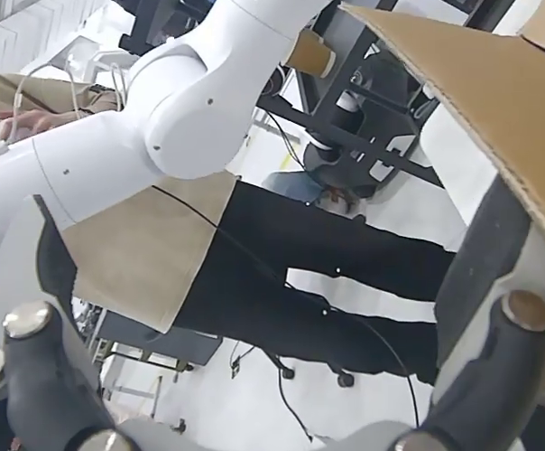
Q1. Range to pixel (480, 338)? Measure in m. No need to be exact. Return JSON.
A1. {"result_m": 0.08}

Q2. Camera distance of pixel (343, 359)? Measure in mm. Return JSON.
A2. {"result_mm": 989}

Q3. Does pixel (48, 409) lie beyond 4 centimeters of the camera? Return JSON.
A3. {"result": true}

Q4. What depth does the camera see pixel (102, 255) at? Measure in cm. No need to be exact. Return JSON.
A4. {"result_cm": 82}

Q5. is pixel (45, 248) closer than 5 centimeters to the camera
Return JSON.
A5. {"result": false}

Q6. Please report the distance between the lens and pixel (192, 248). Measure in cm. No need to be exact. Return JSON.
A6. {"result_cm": 84}

